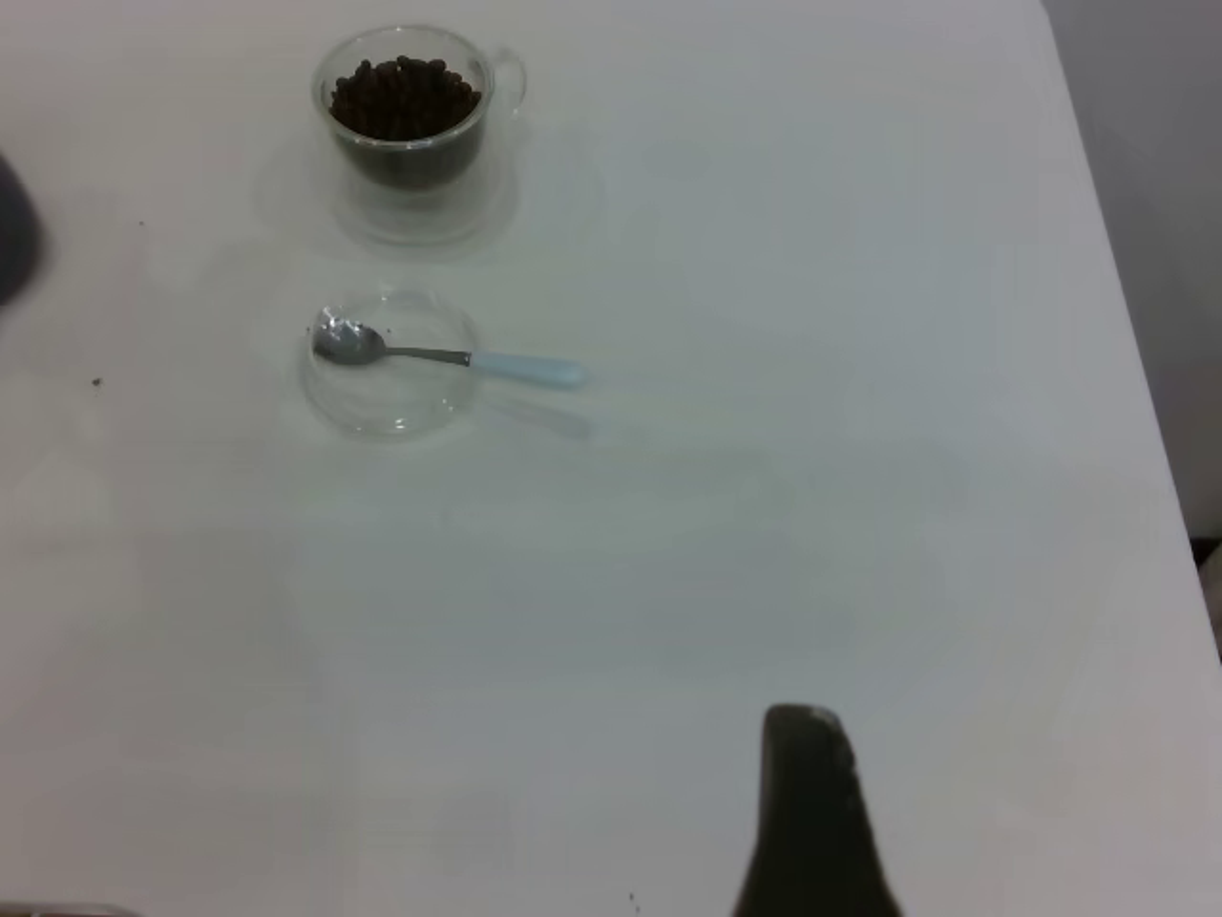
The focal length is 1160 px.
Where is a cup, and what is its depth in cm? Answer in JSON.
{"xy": [426, 163], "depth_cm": 56.1}
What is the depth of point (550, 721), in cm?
47.3
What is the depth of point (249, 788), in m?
0.456
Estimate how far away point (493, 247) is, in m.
0.605
